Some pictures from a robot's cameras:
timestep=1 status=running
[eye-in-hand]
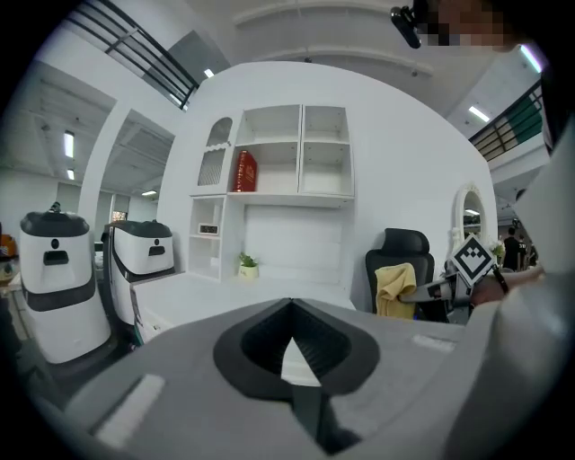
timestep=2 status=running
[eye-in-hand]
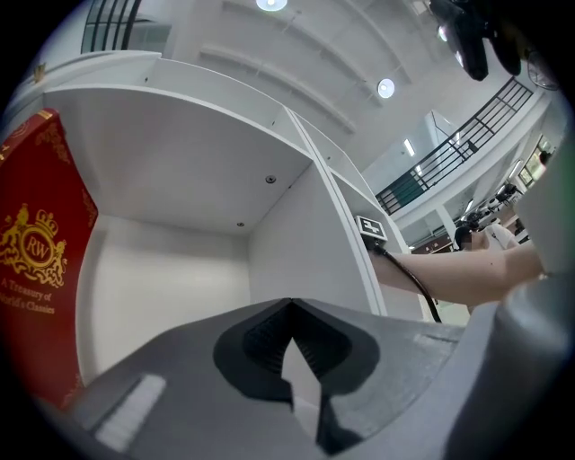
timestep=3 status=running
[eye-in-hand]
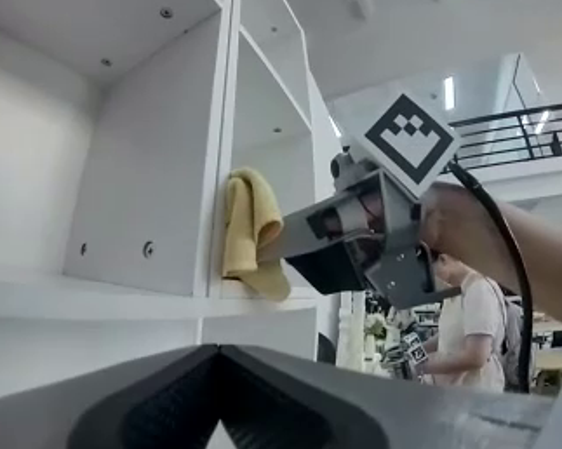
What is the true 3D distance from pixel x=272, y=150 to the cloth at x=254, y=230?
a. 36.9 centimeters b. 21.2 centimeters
a
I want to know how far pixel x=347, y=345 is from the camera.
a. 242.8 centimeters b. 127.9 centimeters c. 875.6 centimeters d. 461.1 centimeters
b
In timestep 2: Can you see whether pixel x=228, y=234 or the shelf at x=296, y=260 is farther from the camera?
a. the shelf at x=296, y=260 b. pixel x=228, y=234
b
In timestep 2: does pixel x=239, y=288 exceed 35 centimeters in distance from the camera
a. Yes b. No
b
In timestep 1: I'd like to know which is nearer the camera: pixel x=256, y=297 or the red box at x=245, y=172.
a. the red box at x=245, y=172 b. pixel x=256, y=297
b
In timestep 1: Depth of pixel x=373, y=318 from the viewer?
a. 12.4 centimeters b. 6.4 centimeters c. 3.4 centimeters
b
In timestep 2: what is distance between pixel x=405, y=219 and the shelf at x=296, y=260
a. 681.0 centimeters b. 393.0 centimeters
b
